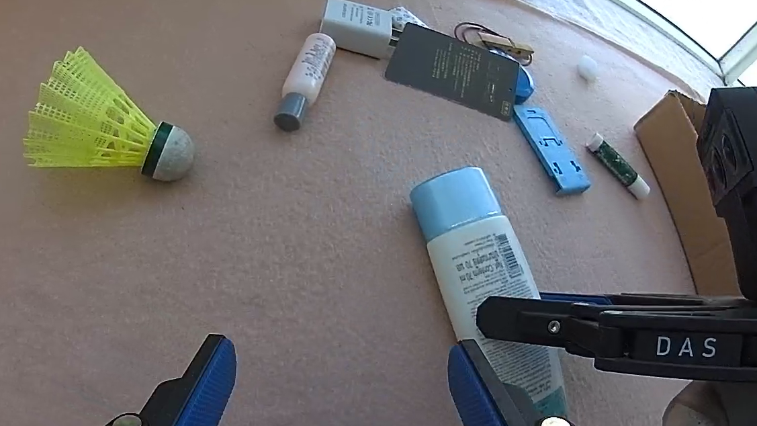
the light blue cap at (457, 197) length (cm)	4
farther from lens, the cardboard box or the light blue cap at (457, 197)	cardboard box
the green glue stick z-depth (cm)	28
